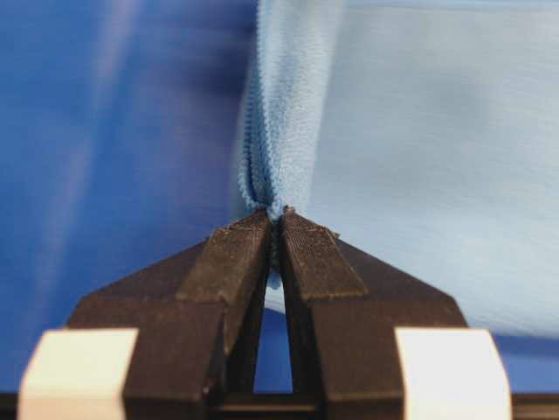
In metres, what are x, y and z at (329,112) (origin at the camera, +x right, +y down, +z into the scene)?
(0.024, -0.038, 0.226)

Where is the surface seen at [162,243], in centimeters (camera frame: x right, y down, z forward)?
(-4.3, 1.5, 22.1)

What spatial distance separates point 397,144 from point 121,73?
0.127 m

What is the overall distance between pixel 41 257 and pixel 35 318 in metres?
0.025

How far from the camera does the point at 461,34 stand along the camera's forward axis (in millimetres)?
232

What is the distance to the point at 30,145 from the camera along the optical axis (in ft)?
0.800

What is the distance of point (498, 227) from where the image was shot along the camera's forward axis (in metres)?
0.204

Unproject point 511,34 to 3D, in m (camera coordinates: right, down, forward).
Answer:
(0.100, -0.071, 0.229)

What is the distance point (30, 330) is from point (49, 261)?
28mm

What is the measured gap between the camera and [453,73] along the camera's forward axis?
227 mm

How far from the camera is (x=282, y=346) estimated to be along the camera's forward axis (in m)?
0.208

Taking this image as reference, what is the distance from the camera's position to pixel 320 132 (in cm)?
22.4

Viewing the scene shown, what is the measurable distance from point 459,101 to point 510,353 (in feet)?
0.321

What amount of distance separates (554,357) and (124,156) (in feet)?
0.600

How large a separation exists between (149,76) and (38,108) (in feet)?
0.172

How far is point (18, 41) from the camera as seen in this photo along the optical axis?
26.5 cm

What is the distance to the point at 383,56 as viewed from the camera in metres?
0.233

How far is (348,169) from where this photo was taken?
0.219 meters
